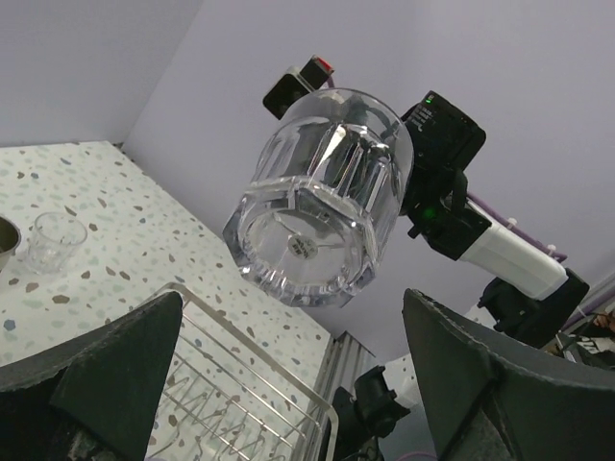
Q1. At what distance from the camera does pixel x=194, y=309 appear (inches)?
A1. 26.0

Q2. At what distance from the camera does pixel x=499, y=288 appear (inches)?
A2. 21.2

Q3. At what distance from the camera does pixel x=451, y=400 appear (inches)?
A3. 3.9

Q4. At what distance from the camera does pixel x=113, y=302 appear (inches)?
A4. 22.2

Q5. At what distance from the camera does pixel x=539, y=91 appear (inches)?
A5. 27.4

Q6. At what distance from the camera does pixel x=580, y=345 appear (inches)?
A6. 27.5

